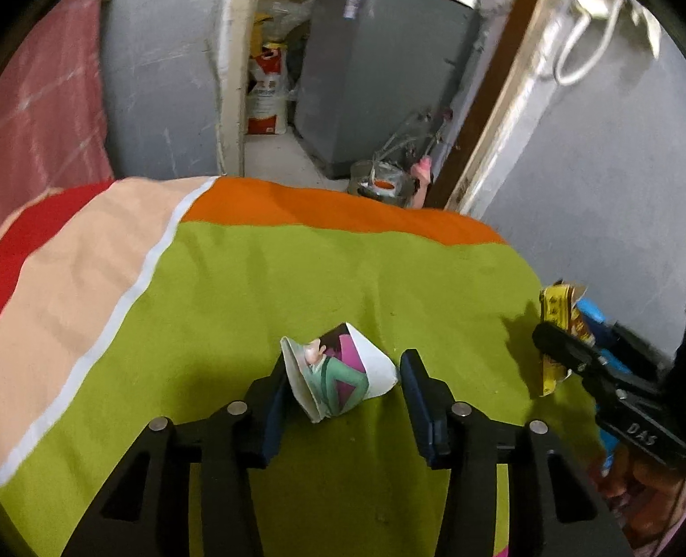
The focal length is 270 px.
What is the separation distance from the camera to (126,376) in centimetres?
8.1

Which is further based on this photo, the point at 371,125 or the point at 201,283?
the point at 371,125

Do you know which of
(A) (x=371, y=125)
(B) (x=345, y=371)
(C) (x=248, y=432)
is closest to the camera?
(C) (x=248, y=432)

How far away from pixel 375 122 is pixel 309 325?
972mm

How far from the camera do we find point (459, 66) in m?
0.746

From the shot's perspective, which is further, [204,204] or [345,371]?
[204,204]

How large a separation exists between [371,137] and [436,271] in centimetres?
92.4

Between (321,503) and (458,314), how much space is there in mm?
131

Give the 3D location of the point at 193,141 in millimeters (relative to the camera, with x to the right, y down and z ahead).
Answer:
(-284, -261, 414)

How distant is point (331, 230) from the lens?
167 millimetres

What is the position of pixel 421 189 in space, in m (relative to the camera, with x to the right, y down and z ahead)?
(0.289, -0.334, 0.950)

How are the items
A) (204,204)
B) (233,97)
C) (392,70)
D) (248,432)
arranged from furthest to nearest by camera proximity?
(392,70) → (233,97) → (204,204) → (248,432)

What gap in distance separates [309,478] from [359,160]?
1063 mm

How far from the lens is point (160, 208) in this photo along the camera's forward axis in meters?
0.134

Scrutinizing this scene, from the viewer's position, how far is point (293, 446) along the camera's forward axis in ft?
0.308

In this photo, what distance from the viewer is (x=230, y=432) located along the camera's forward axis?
0.208 feet

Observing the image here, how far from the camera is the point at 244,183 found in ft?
0.573

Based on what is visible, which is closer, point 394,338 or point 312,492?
point 312,492

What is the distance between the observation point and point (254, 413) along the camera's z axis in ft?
0.245

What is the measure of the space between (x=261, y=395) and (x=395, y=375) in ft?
0.190

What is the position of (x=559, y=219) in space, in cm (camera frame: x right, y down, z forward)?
(64.0, -18.3, 61.0)

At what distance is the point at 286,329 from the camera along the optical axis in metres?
0.123

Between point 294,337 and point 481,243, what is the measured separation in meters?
0.188
